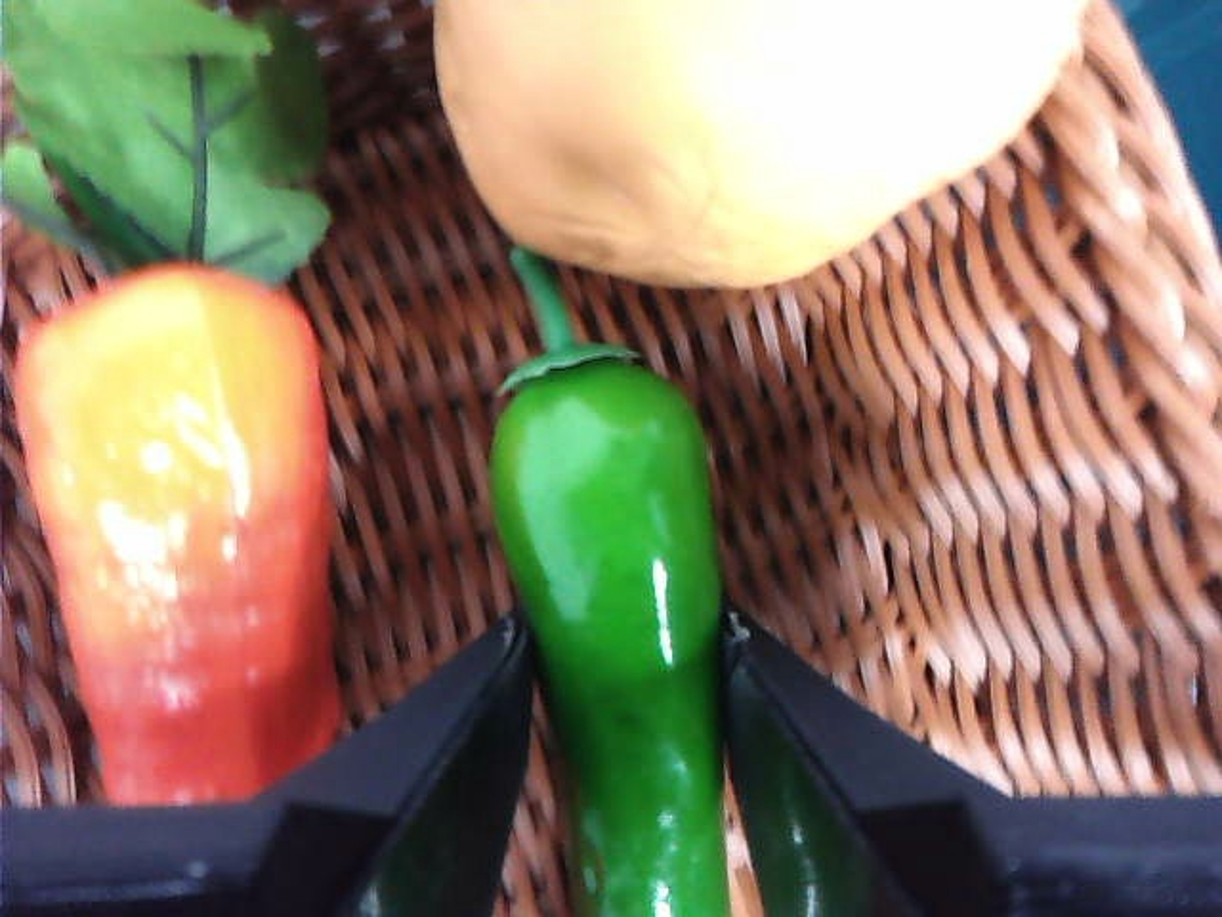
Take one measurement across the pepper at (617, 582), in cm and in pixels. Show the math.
Physical size ≈ 2.8 cm
Opposite edges: (520, 594), (721, 571)
Apparent size = sqrt((721 - 520)^2 + (594 - 571)^2) = 202 px
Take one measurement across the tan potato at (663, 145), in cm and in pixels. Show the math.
Physical size ≈ 7.4 cm
Opposite edges: (457, 145), (1003, 145)
Apparent size = 1003 - 457 = 546 px
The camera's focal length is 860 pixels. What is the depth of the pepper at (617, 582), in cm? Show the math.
Depth = focal length * physical size / apparent size = 860 * 2.8 / 202 = 11.9 cm
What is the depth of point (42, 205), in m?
0.124
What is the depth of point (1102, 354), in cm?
11.5
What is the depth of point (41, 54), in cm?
12.1
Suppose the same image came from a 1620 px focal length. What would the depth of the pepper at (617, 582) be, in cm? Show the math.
Depth = focal length * physical size / apparent size = 1620 * 2.8 / 202 = 22.5 cm
